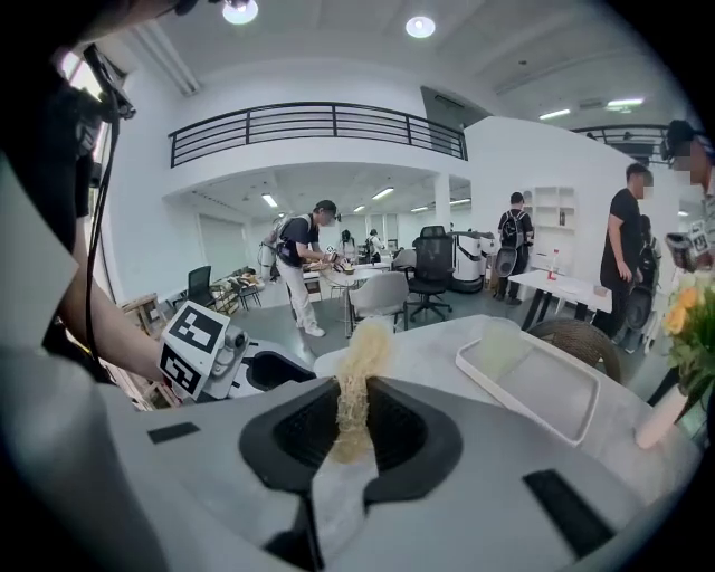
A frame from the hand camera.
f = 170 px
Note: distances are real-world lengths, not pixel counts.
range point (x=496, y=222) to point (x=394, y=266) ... 2.2 meters
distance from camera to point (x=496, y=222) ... 2.5 meters
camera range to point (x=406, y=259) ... 2.5 meters
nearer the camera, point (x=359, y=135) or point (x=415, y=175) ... Point (x=359, y=135)
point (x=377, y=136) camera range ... 2.4 meters
